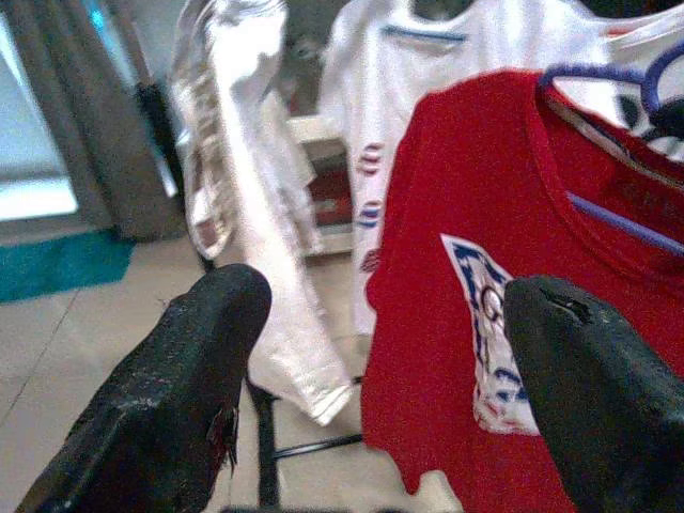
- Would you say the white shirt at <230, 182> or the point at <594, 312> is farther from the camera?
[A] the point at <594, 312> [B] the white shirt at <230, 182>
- B
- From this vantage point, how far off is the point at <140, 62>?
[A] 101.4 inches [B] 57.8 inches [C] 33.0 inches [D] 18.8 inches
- D
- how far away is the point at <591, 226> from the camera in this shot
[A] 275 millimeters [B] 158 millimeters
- A
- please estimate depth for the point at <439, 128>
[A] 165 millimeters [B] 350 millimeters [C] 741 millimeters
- B
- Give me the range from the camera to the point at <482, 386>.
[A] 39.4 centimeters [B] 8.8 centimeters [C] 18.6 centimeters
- A
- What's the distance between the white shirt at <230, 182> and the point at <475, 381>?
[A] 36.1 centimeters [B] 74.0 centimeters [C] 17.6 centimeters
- A
